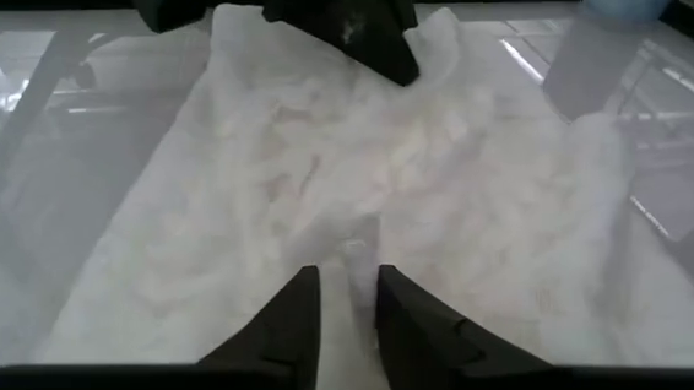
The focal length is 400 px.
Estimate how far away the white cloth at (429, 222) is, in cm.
17.5
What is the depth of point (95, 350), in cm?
12.9
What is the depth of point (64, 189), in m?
0.187
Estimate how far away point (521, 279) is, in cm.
13.9
